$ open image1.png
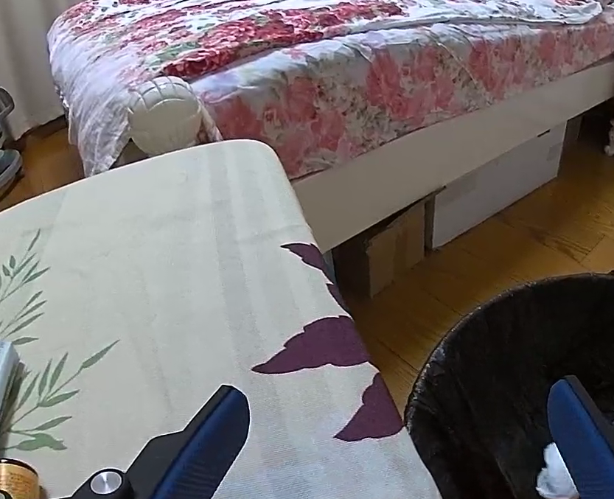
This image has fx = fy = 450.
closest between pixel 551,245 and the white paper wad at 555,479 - the white paper wad at 555,479
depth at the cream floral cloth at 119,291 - 0.22 meters
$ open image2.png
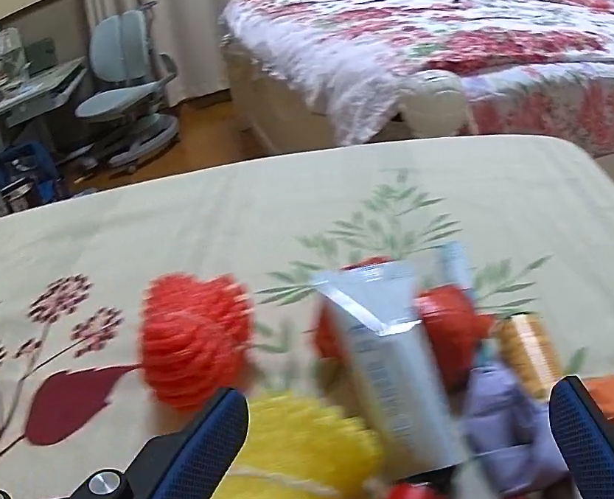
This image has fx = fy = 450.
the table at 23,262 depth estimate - 0.36 meters
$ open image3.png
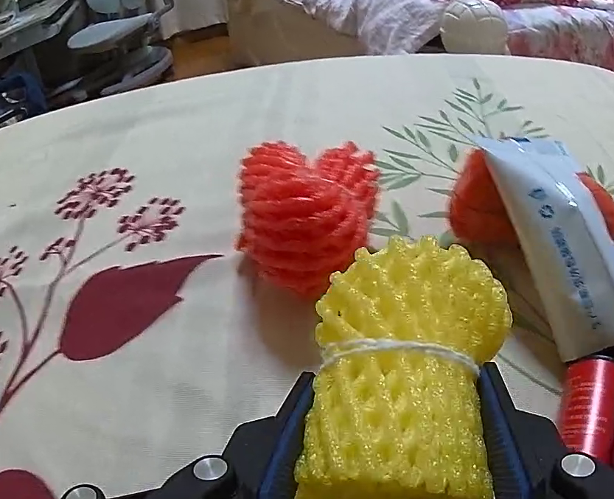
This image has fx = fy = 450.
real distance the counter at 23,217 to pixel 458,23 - 0.53 meters
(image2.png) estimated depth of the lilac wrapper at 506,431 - 0.15 meters
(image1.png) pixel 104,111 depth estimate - 0.56 meters
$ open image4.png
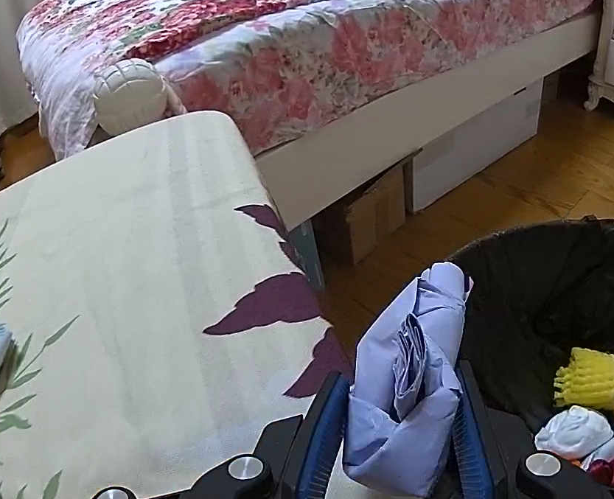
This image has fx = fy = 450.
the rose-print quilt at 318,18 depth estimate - 0.64 meters
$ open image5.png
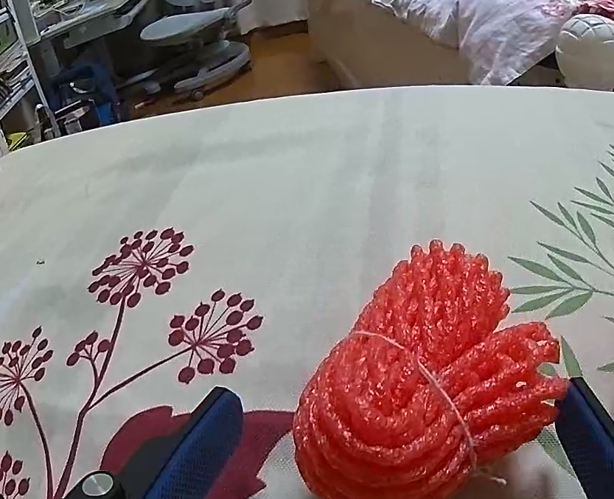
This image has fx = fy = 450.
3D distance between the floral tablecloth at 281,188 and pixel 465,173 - 0.09 meters
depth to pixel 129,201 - 0.26 meters
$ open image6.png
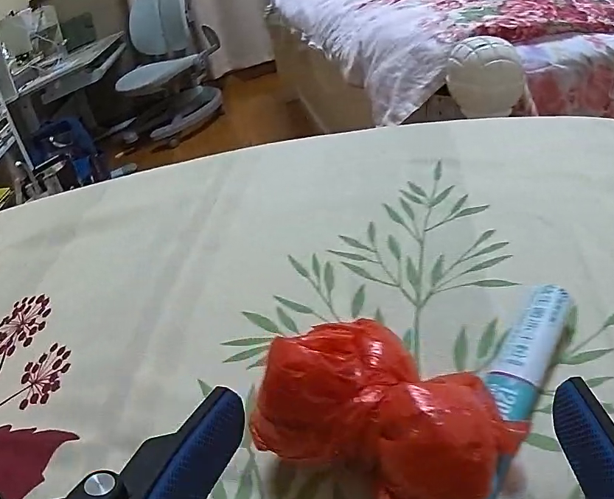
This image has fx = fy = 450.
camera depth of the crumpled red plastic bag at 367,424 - 0.12 meters
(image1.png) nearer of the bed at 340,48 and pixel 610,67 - the bed at 340,48
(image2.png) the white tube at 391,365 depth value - 0.15 meters
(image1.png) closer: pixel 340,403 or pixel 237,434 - pixel 237,434
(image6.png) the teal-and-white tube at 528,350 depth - 0.14 meters
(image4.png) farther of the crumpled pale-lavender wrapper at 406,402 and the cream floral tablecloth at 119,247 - the cream floral tablecloth
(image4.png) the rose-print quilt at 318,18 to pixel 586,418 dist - 0.64 meters
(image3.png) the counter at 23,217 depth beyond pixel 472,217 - 0.09 meters
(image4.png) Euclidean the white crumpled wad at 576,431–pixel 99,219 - 0.34 meters
